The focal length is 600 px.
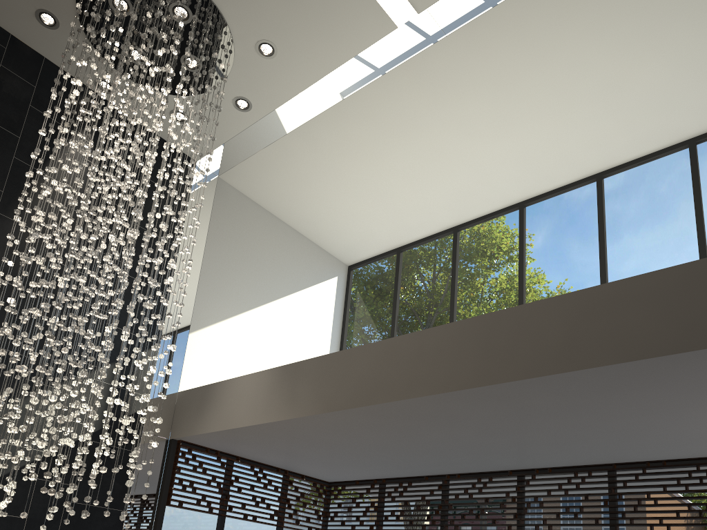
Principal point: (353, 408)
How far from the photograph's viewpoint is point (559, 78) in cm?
520

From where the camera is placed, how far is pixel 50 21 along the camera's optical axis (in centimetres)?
514

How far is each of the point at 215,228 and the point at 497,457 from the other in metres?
4.02

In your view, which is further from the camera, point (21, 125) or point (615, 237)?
point (615, 237)

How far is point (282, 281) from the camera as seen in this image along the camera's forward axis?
7450 mm

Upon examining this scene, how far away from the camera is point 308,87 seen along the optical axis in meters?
5.53

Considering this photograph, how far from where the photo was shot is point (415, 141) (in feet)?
19.9

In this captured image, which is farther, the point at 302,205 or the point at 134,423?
the point at 302,205

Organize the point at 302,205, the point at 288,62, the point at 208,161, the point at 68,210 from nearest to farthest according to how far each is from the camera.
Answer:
1. the point at 68,210
2. the point at 288,62
3. the point at 208,161
4. the point at 302,205

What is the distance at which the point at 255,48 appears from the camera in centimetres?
518

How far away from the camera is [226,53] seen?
17.2 ft

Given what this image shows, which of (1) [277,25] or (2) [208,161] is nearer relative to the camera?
(1) [277,25]

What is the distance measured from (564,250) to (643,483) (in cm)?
260

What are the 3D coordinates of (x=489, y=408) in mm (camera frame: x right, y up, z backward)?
(936, -2, -4106)

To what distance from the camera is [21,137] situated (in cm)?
521

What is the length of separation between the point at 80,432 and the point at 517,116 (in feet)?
16.3

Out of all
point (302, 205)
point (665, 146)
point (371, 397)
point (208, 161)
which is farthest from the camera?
point (302, 205)

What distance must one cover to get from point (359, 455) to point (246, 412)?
127cm

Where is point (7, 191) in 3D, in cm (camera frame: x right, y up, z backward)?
(-294, 184, -506)

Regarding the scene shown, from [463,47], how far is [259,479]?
4.59 metres

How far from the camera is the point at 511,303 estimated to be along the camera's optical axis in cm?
654

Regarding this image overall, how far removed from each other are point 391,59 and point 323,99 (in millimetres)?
787

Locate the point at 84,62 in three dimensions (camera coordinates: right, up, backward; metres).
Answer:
(-2.03, 2.61, -4.49)
